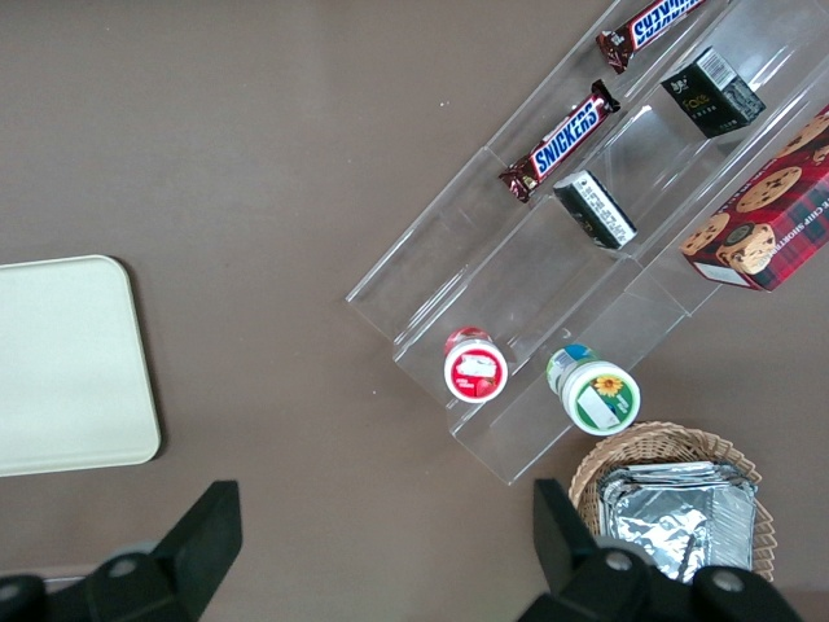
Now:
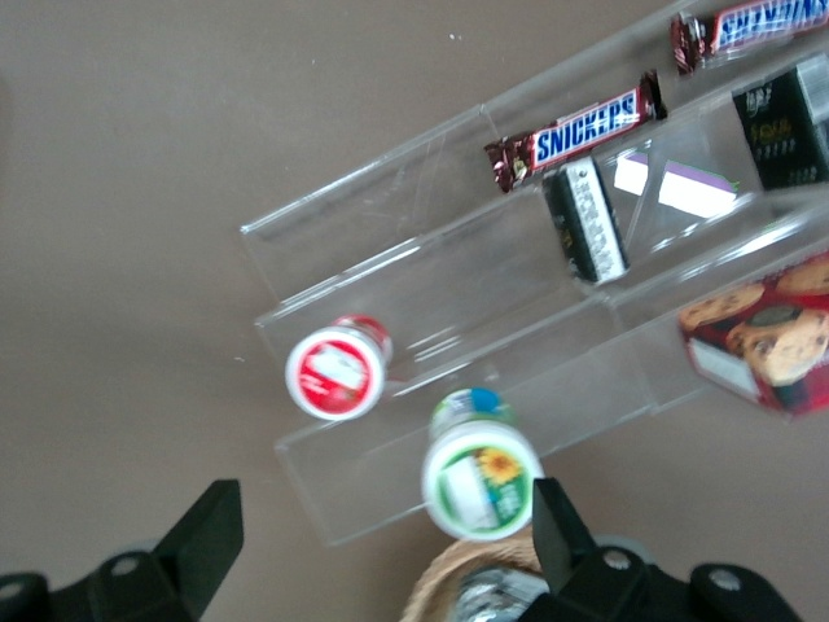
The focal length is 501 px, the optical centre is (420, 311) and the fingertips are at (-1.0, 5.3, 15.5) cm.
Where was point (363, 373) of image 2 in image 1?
[494, 364]
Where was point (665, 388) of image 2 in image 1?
[689, 298]
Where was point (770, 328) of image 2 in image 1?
[738, 244]
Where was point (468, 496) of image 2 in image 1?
[597, 410]
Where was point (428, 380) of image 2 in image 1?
[530, 354]
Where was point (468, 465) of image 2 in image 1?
[590, 392]
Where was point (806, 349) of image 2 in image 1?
[763, 250]
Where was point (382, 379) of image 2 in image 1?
[505, 363]
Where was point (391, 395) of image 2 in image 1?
[512, 373]
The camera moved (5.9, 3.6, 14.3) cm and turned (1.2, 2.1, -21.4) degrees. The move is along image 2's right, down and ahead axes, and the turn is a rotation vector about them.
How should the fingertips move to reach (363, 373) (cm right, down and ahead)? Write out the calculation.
Match in image 1: (494, 364)
Lens distortion: small
Corrected for the turn = (494, 364) rotated by (-1.2, -2.1, 21.4) degrees = (450, 394)
Shift in x = 450 − 363 = 87 px
Pixels from centre = 450 − 420 = 30 px
Depth = (focal length × move right − pixels from centre × move ahead) / shift = (501 × 5.9 − 30 × 14.3) / 87 = (2955.9 − 429) / 87 = 2526.9 / 87 = 29.0 cm
Right of the camera = (x − centre x) × depth / focal length = (363 − 420) × 29.0 / 501 = -3.3 cm
Down from the camera = (y − centre y) × depth / focal length = (373 − 311) × 29.0 / 501 = 3.6 cm
Offset = (right, down, depth) − fingertips = (-3.3, 3.6, 29.0) − (-1.0, 5.3, 15.5) = (-2.3, -1.7, 13.5) cm
Would the fingertips close on that exact spot? no
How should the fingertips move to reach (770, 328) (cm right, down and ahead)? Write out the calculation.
Match in image 1: (738, 244)
Lens distortion: small
Corrected for the turn = (738, 244) rotated by (-1.2, -2.1, 21.4) degrees = (714, 370)
Shift in x = 714 − 770 = -56 px
Pixels from centre = 714 − 420 = 294 px
Depth = (focal length × move right − pixels from centre × move ahead) / shift = (501 × 5.9 − 294 × 14.3) / (-56) = (2955.9 − 4204.2) / (-56) = -1248.3 / (-56) = 22.3 cm
Right of the camera ≈ 15.7 cm
Down from the camera ≈ 0.8 cm
Offset = (right, down, depth) − fingertips = (15.7, 0.8, 22.3) − (-1.0, 5.3, 15.5) = (16.7, -4.5, 6.8) cm
Would the fingertips close on that exact spot? no
